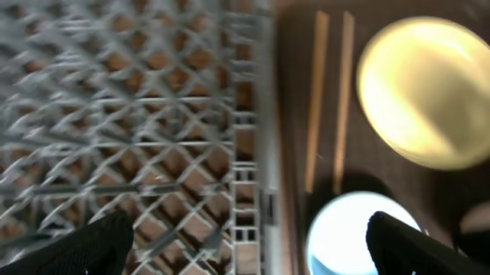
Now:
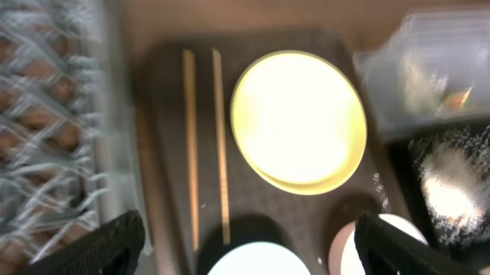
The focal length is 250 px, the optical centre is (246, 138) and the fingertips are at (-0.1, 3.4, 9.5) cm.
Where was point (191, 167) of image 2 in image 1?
[314, 118]
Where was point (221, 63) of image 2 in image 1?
[354, 27]
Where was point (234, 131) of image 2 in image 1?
[360, 94]
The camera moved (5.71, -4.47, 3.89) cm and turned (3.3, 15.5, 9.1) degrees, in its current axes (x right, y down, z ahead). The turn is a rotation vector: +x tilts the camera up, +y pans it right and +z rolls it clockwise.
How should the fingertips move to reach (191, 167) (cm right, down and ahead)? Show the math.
Match in image 1: (314, 118)
Lens distortion: small
Corrected for the turn = (314, 118) rotated by (-3.3, -15.5, -9.1) degrees = (242, 128)
Parallax in x = 242 − 191 = 51 px
Pixels from centre = 242 − 246 = -4 px
Depth = (focal length × move right − pixels from centre × move ahead) ÷ parallax = (250 × 5.71 − (-4) × 3.89) ÷ 51 = (1427.5 − (-15.56)) ÷ 51 = 1443.06 ÷ 51 = 28.3 cm
Right of the camera = (x − centre x) × depth ÷ focal length = (191 − 246) × 28.3 ÷ 250 = -6.2 cm
Down from the camera = (y − centre y) × depth ÷ focal length = (167 − 138) × 28.3 ÷ 250 = 3.3 cm
From the fingertips = (right, down, depth) − fingertips = (-6.2, 3.3, 28.3) − (-0.1, 3.4, 9.5) = (-6.1, -0.1, 18.8) cm
Would the fingertips close on that exact spot? no
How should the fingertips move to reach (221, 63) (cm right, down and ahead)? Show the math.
Match in image 1: (354, 27)
Lens distortion: small
Corrected for the turn = (354, 27) rotated by (-3.3, -15.5, -9.1) degrees = (264, 41)
Parallax in x = 264 − 221 = 43 px
Pixels from centre = 264 − 246 = 18 px
Depth = (focal length × move right − pixels from centre × move ahead) ÷ parallax = (250 × 5.71 − 18 × 3.89) ÷ 43 = (1427.5 − 70.02) ÷ 43 = 1357.48 ÷ 43 = 31.6 cm
Right of the camera = (x − centre x) × depth ÷ focal length = (221 − 246) × 31.6 ÷ 250 = -3.2 cm
Down from the camera = (y − centre y) × depth ÷ focal length = (63 − 138) × 31.6 ÷ 250 = -9.5 cm
From the fingertips = (right, down, depth) − fingertips = (-3.2, -9.5, 31.6) − (-0.1, 3.4, 9.5) = (-3.1, -12.9, 22.1) cm
Would the fingertips close on that exact spot? no
